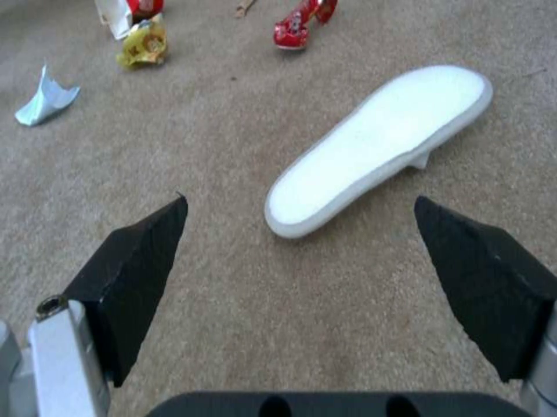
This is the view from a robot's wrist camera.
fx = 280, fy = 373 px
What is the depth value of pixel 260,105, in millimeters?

401mm

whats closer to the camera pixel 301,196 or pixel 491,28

pixel 301,196

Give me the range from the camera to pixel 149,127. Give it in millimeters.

434mm

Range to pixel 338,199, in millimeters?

260mm

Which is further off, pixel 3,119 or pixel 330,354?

pixel 3,119

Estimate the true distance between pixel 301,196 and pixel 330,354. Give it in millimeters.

110mm

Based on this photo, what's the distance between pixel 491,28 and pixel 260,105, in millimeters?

332mm

